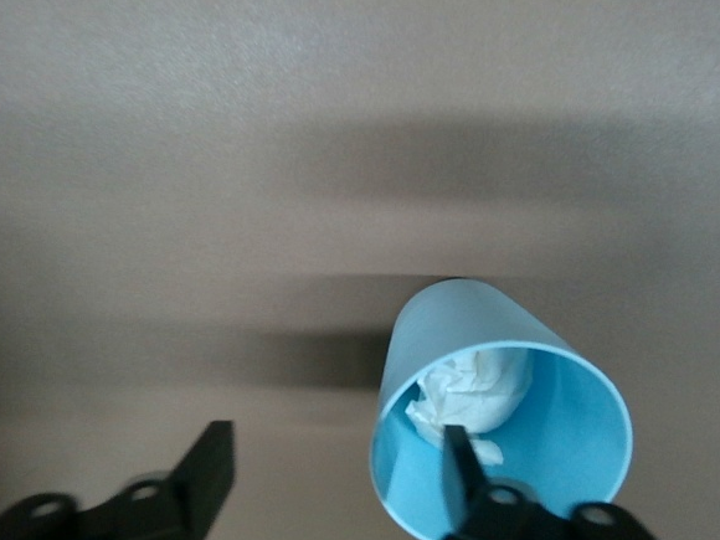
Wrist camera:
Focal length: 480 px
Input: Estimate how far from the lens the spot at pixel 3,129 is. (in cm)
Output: Roughly 19.3 centimetres from the viewpoint.
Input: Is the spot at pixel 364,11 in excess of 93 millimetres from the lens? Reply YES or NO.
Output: YES
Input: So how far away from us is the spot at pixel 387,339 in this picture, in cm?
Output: I'd say 21.8 centimetres.
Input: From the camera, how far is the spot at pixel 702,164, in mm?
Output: The spot at pixel 702,164 sits about 191 millimetres away.
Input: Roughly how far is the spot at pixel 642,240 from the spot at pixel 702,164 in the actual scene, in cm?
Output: Roughly 3.7 centimetres in a straight line.
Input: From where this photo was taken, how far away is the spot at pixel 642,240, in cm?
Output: I'd say 20.1 centimetres.
